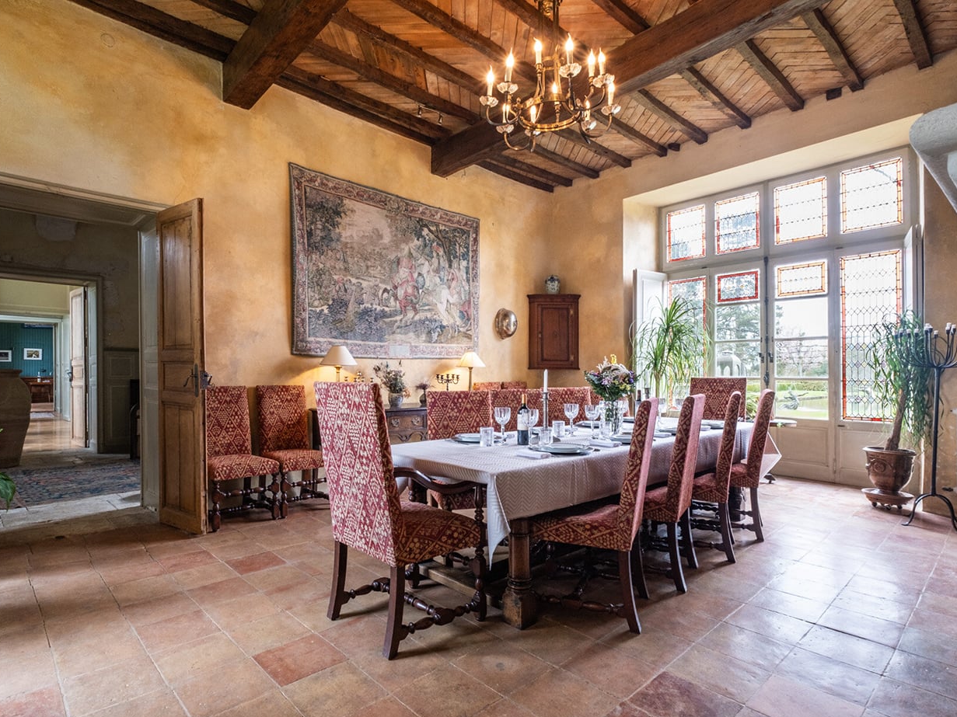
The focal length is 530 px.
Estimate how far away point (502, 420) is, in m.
2.954
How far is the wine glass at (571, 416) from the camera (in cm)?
313.5
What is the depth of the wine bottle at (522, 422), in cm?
295.3
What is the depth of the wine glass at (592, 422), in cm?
347.9
